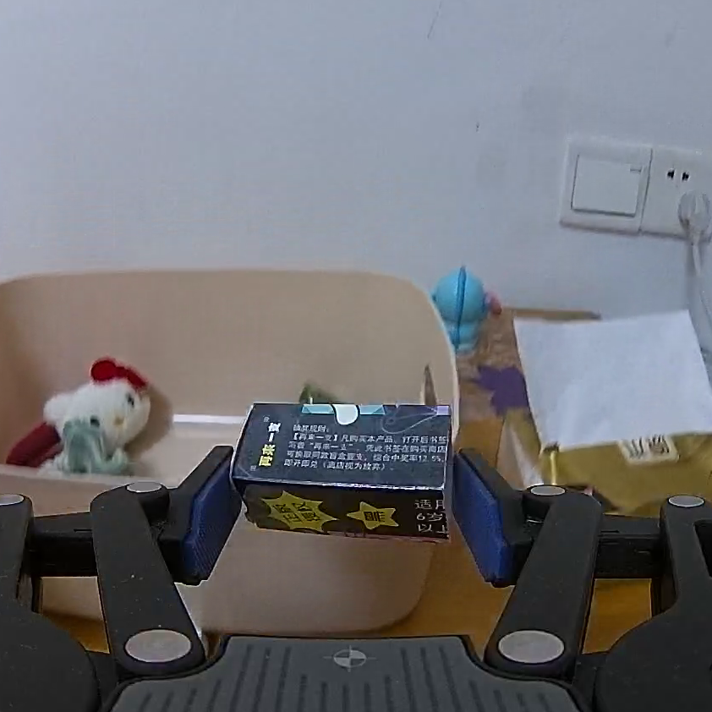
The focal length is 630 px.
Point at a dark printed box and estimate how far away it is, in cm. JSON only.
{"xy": [365, 471], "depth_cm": 11.8}
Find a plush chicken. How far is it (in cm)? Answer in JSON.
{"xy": [89, 425], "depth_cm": 36.9}
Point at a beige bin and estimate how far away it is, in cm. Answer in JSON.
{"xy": [220, 342], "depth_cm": 41.3}
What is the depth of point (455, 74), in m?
0.533
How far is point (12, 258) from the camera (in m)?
0.650
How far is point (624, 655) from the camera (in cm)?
5.3
